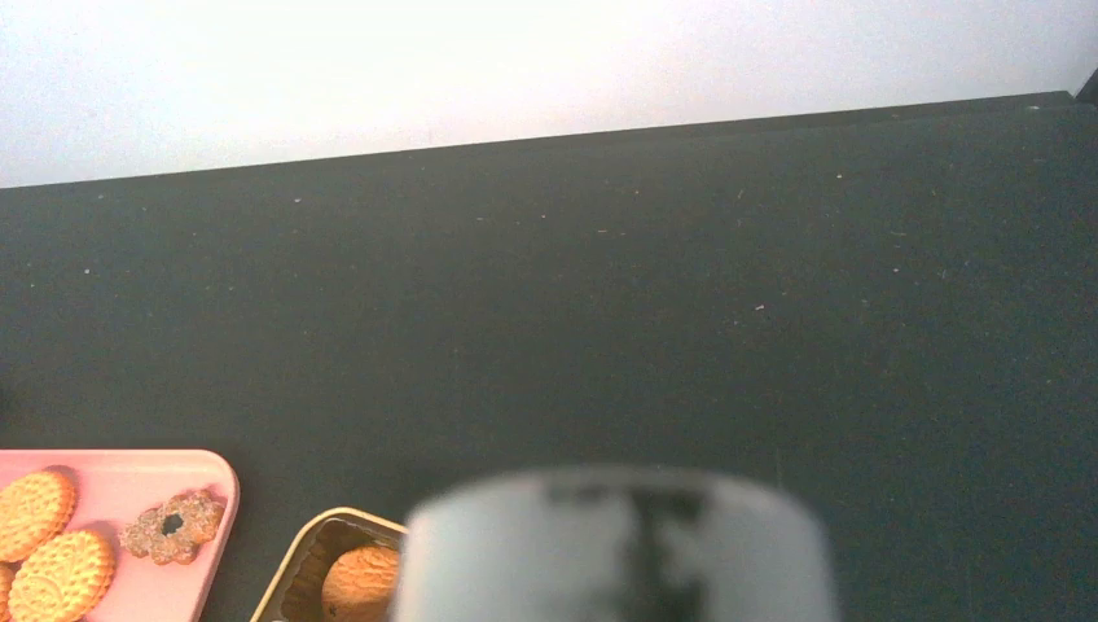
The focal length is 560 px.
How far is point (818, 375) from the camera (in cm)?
31.3
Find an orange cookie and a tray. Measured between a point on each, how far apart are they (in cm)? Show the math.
Orange cookie: pixel (39, 495), depth ≈ 31.2 cm
Tray: pixel (127, 480), depth ≈ 32.2 cm
Difference across the image ≈ 4.2 cm
Depth difference = 32.2 - 31.2 = 1.0 cm
Total distance = √(difference across the image² + depth difference²) = √(4.2² + 1.0²) = 4.3 cm
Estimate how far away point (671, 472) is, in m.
0.292
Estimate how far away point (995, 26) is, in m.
0.409
